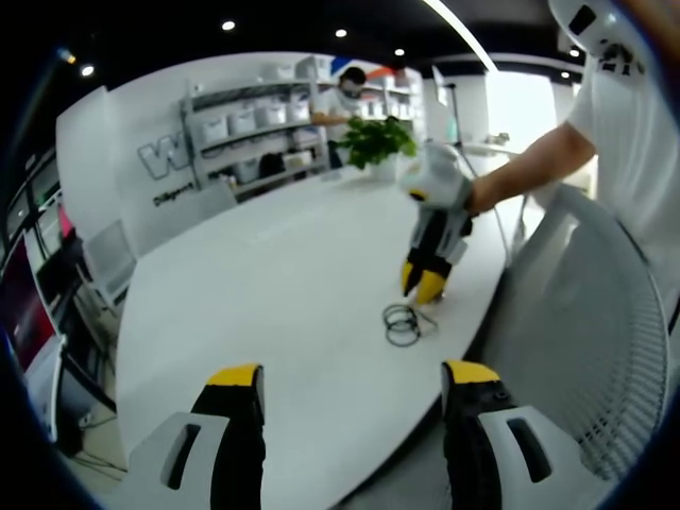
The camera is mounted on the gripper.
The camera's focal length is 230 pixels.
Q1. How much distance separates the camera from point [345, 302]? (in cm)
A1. 34.1 centimeters.

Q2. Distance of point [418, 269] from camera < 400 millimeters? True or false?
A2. True.

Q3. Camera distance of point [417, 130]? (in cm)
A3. 386.9 centimeters.

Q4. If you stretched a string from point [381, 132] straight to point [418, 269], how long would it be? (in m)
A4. 0.764 meters.

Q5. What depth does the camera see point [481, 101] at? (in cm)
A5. 338.4 centimeters.

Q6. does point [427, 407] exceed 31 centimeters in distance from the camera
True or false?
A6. False.

